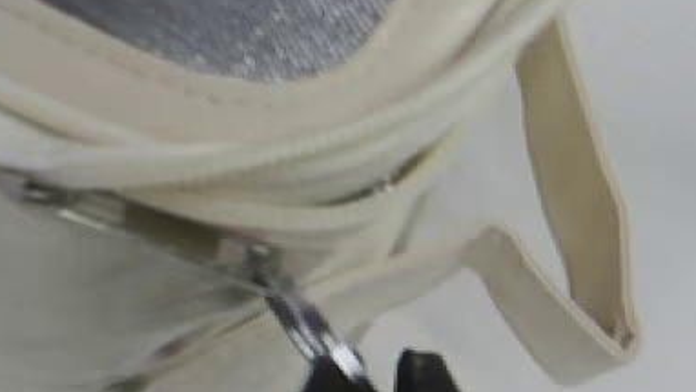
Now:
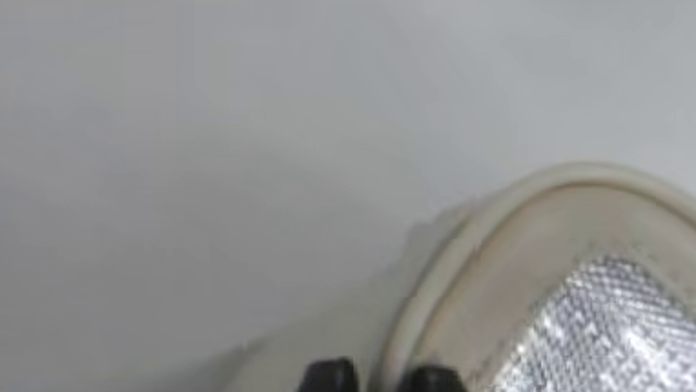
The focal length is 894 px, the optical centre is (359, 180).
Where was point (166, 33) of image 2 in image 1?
out of view
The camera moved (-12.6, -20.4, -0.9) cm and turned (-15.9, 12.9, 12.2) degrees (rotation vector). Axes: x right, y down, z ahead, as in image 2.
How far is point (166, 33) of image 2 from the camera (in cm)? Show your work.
Same point in image 1: out of view, so can't triangulate
Depth by eye ≈ 29.1 cm
